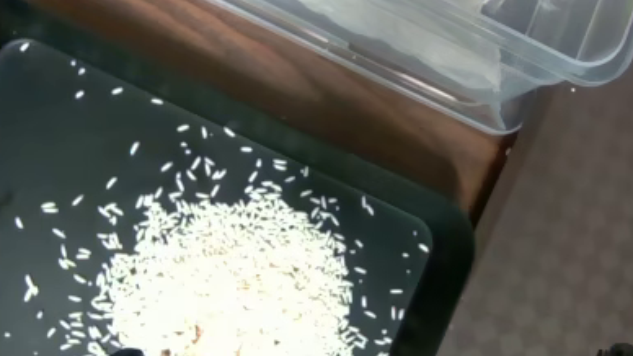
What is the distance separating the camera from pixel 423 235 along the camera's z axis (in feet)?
0.963

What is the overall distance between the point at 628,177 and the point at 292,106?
0.207 metres

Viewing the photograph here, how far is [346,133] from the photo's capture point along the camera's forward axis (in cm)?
29.8

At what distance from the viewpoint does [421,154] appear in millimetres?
300

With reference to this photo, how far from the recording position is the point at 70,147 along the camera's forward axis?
285 millimetres

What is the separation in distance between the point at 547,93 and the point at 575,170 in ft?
0.160

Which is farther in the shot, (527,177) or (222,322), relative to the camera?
(527,177)

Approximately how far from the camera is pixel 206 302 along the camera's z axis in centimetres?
28.1

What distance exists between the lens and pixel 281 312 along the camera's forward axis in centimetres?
28.3

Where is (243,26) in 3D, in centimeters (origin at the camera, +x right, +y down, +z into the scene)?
(-3.9, -8.3, 29.9)

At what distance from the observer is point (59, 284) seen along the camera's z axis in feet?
0.909

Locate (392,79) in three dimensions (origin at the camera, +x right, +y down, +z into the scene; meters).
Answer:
(0.044, -0.056, 0.300)

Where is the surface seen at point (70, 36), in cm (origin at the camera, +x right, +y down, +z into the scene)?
(-11.9, -6.9, 27.3)

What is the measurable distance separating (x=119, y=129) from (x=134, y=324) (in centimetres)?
10.0

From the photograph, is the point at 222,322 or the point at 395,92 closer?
the point at 222,322

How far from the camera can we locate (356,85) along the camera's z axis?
30.1 cm

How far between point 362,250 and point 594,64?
149mm

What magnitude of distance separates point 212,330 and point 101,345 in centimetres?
5.4

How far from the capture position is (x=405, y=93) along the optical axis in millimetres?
301

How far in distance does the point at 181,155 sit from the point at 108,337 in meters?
0.098
